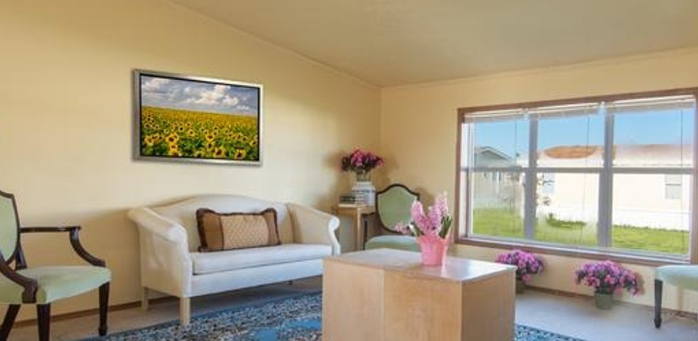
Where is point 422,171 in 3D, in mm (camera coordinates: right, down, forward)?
(813, 18, 5843)

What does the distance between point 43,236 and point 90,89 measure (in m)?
1.11

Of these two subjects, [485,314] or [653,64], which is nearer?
[485,314]

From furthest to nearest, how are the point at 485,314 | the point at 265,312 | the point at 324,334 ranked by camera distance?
the point at 265,312 → the point at 324,334 → the point at 485,314

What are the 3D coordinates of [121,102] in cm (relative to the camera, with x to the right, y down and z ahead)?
(-176, -53, 438)

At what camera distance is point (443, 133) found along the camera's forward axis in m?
5.65

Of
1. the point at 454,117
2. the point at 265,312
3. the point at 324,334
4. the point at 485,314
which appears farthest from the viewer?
the point at 454,117

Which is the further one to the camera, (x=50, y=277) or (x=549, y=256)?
(x=549, y=256)

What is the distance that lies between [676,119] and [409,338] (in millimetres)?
2933

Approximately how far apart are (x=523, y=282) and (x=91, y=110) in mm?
3842

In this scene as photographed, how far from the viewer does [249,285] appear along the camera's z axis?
415 cm

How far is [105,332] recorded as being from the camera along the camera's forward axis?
3648mm

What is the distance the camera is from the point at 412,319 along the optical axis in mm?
2883

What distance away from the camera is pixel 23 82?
3.91 metres

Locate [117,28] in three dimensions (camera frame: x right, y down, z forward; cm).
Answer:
(-177, -109, 433)

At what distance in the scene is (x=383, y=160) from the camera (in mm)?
6203

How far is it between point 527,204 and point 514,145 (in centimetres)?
60

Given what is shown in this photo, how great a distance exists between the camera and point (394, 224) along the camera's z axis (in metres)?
5.59

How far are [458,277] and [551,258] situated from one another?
2352 millimetres

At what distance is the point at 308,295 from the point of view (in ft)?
15.5

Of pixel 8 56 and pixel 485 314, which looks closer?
pixel 485 314

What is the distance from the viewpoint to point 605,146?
4.59 m

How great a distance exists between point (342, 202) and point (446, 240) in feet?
8.80
